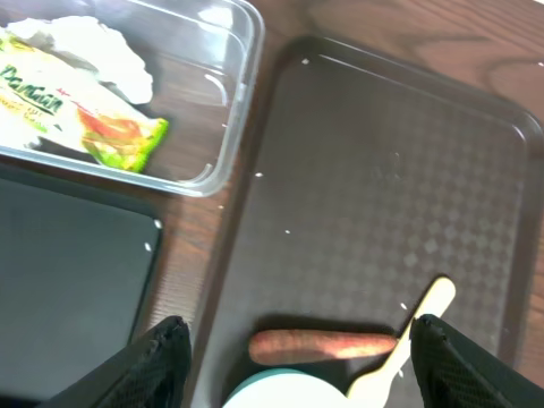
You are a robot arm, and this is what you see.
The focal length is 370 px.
1. Straight-line distance, point <380, 298> to point <96, 103> in inches?
11.4 inches
2. Straight-line distance, point <308, 86> to point <391, 296> in inches?
8.3 inches
3. Straight-line distance, point <187, 146> to point <356, 353> in inches?
9.0 inches
4. Which one is more distant from the lens: point <96, 103> or point <178, 382>?
point <96, 103>
5. Distance of point <308, 86> from the lens in inches?
13.5 inches
6. Looking at this photo, what's the depth of point <356, 353> in inches?
12.2 inches
7. how far away is point <391, 296> from the camera in this shot
(in inches)
13.2 inches
